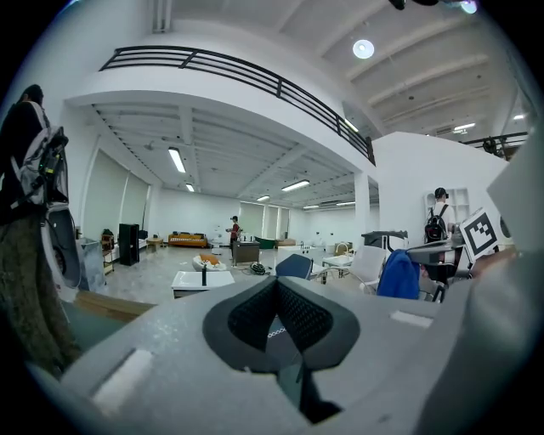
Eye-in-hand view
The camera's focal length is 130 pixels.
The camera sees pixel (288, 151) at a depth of 242 centimeters.
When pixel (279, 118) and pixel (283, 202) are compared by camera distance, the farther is pixel (283, 202).
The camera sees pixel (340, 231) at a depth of 527 centimeters.
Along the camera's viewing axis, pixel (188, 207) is 497 centimeters out.
